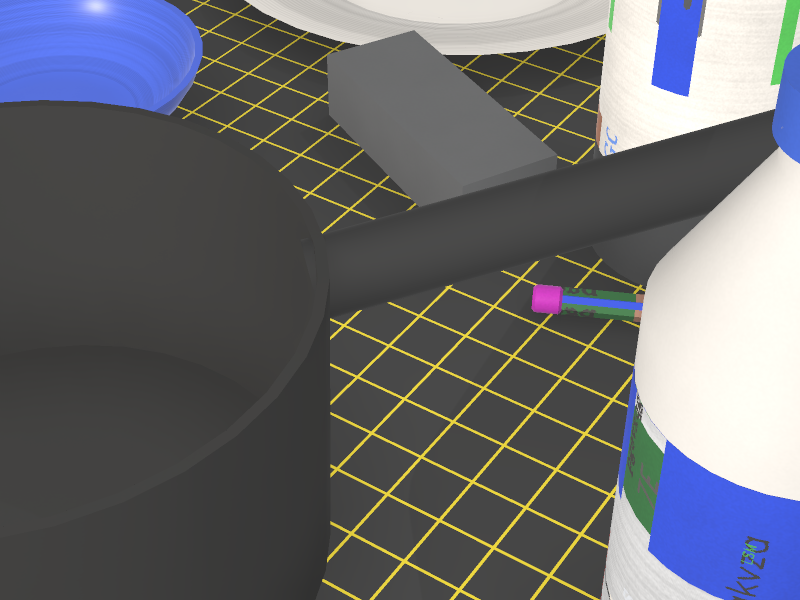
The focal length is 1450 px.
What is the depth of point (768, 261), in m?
0.269
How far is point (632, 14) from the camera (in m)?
0.455
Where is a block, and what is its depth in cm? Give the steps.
Location: (428, 120)
Edges: (387, 173), (469, 79)
Size in the image = √((469 - 387)² + (173 - 79)²) = 125 px
Physical size ≈ 4.9 cm
Distance from the camera = focal length · physical size / size in the image = 1450 · 4.9 / 125 = 56.8 cm
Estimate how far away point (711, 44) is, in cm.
44.1
